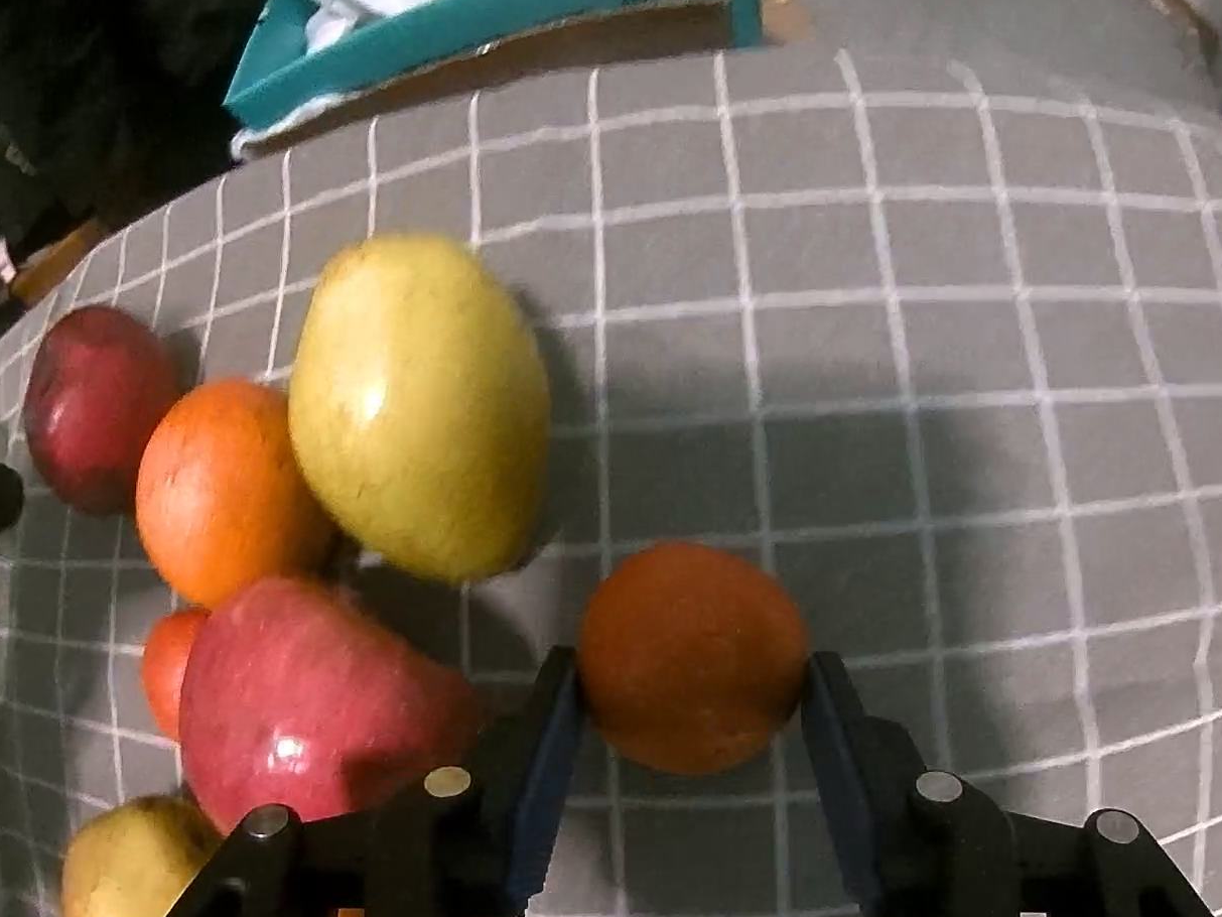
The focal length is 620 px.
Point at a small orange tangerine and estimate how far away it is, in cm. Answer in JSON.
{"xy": [692, 655], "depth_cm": 10.2}
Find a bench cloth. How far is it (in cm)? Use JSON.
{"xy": [1023, 285], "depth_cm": 15.4}
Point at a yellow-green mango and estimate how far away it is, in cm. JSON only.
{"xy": [418, 406], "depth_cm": 10.9}
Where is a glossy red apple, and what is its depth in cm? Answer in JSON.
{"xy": [307, 703], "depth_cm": 8.8}
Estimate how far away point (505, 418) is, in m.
0.121
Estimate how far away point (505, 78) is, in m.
0.309
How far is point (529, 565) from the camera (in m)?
0.158
